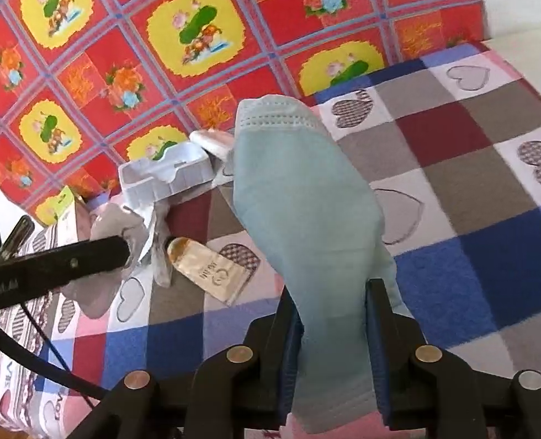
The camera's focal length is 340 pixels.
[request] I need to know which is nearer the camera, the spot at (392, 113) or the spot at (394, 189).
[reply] The spot at (394, 189)
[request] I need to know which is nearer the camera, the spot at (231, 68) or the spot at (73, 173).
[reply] The spot at (231, 68)
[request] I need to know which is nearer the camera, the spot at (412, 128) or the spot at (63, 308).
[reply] The spot at (412, 128)
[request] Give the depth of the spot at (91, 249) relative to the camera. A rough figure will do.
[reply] Around 7 in
